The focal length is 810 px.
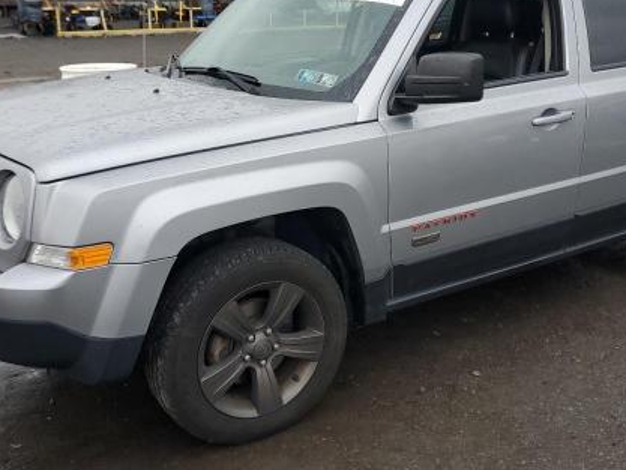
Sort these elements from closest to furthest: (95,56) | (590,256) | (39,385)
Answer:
(39,385)
(590,256)
(95,56)

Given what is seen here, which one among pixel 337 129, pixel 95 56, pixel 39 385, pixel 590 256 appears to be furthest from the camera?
pixel 95 56

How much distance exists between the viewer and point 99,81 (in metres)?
4.16

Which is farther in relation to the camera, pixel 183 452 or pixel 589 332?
pixel 589 332

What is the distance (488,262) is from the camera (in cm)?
392

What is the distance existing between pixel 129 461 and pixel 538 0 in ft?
9.69

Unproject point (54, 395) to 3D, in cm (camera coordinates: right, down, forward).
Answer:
(-117, 73, 374)

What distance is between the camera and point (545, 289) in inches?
194

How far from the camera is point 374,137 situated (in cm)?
331

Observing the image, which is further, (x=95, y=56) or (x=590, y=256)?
(x=95, y=56)

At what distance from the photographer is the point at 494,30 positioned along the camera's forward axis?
4.27 m

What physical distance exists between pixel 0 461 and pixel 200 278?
1.12 m

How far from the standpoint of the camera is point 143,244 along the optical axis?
9.18 feet

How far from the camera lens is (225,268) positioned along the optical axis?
303 cm

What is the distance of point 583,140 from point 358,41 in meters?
1.32

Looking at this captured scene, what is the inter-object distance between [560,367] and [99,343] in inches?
89.9

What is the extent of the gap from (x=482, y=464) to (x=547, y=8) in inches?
90.8

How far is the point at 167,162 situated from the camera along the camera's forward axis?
290cm

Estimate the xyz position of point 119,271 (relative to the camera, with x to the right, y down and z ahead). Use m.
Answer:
(-0.66, 0.12, 2.79)

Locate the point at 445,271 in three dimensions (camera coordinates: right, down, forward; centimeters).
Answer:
(62, 17, 375)

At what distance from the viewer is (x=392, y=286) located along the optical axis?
3.58 m

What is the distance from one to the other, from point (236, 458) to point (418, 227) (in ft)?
4.03

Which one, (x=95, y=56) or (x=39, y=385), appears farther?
(x=95, y=56)
